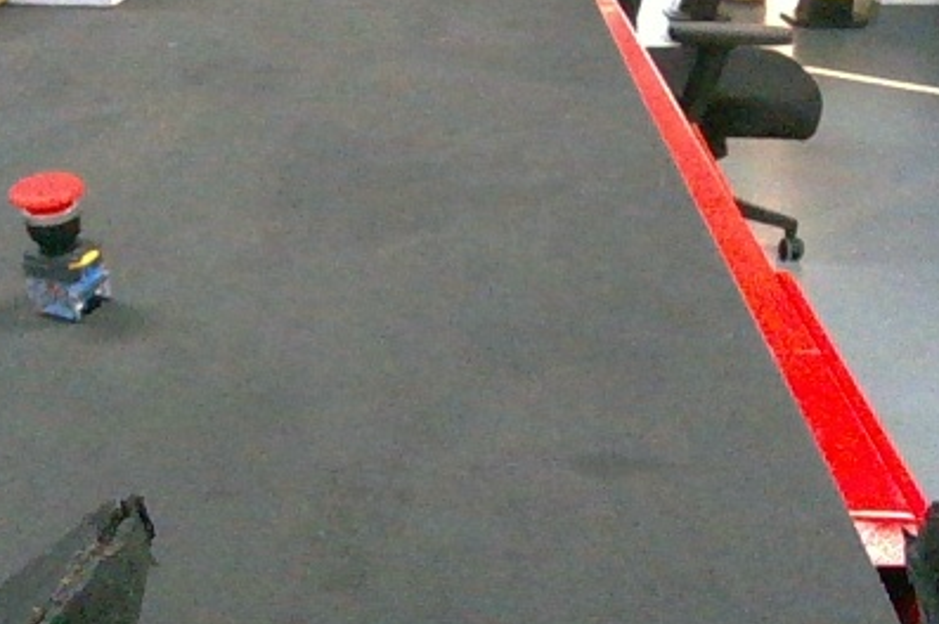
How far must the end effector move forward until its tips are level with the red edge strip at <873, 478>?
270 millimetres
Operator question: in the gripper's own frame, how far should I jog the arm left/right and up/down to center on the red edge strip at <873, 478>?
right: 190 millimetres / down: 219 millimetres
